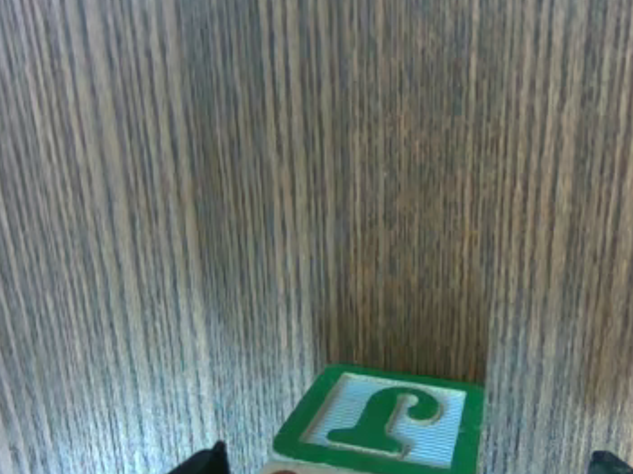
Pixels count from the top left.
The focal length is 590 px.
Compare point (264, 388) with point (473, 440): which one is closer to the camera? point (473, 440)
What's the range from the camera to point (455, 118) in centimetres? Leave out the unit. 9.3
Camera distance of point (428, 193) in centimetres? Leave out the unit. 9.7
From this vantage point, how far off is point (40, 110) in centimetres? Leave out the unit. 10.9
Quick check: how far is point (40, 110) from point (455, 118) in centimetres? Leave out the unit. 7.0
